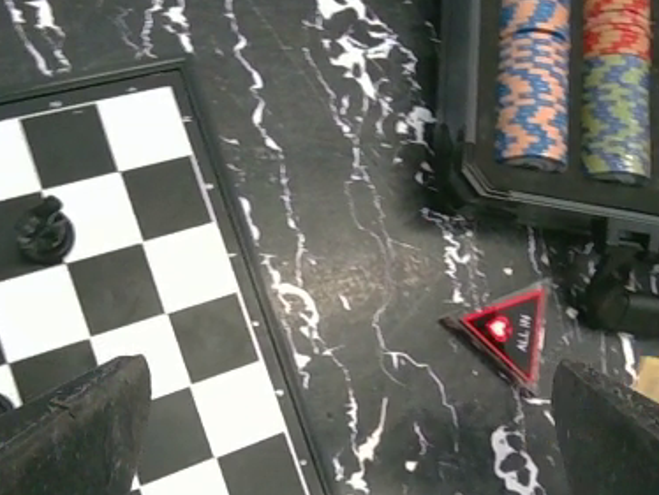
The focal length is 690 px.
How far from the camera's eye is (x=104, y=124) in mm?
337

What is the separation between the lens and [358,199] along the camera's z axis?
1.268ft

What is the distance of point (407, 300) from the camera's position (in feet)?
1.26

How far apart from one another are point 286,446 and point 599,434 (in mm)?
231

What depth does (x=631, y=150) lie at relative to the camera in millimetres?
358

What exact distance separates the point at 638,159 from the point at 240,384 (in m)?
0.23

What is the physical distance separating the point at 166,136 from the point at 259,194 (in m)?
0.06

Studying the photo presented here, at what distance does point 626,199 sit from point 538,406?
4.98 inches

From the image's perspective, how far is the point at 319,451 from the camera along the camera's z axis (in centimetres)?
33.3

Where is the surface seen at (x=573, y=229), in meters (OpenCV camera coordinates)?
(0.141, -0.010, 0.395)

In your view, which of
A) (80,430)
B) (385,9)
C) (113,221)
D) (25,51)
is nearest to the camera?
(80,430)

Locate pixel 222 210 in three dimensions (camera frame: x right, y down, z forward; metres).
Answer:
(-0.052, -0.018, 0.344)

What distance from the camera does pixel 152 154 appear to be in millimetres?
340

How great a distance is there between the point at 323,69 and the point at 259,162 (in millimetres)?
68

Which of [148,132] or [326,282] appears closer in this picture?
[148,132]

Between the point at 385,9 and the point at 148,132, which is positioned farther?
the point at 385,9

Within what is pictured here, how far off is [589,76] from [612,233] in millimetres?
86

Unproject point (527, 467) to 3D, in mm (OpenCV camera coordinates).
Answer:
(113, 126, 382)

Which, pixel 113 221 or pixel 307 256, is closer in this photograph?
pixel 113 221

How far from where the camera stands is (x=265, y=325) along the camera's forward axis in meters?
0.34

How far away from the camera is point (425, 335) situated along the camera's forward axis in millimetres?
381

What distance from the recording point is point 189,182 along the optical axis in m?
0.34

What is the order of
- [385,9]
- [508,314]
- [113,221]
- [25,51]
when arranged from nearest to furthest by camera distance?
[113,221], [25,51], [508,314], [385,9]
